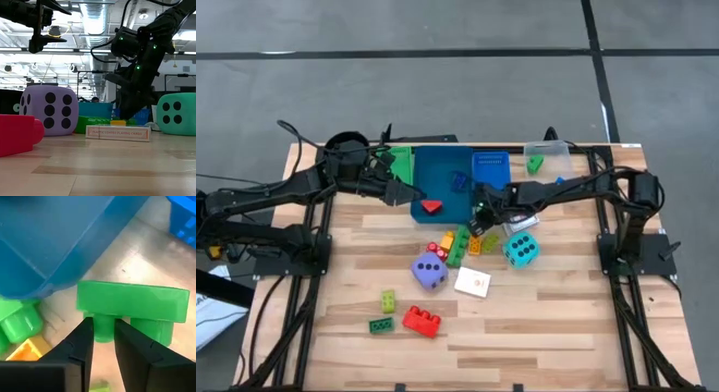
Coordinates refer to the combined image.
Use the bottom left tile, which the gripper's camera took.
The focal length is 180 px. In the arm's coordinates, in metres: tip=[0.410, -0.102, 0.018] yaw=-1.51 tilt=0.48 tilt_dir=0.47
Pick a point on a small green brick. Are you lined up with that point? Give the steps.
Small green brick: at (133, 301)
Where the gripper would land: (104, 325)
Offset right in the image: about 0.017 m
Offset up in the image: about 0.014 m
Image right, in the arm's axes = (cos(yaw), sin(yaw)) = (cos(-1.51), sin(-1.51)) = (0.061, -0.998)
Image up, in the arm's axes = (-sin(yaw), cos(yaw)) = (0.998, 0.061)
Move = offset right * image right + offset up * image up = 0.017 * (0.061, -0.998) + 0.014 * (0.998, 0.061) = (0.015, -0.016) m
New position = tip + move = (0.410, -0.102) + (0.015, -0.016) = (0.425, -0.118) m
Length of the move = sqrt(0.015^2 + (-0.016)^2) = 0.022 m
Lined up (within 0.02 m)? 0.022 >= 0.02, so no
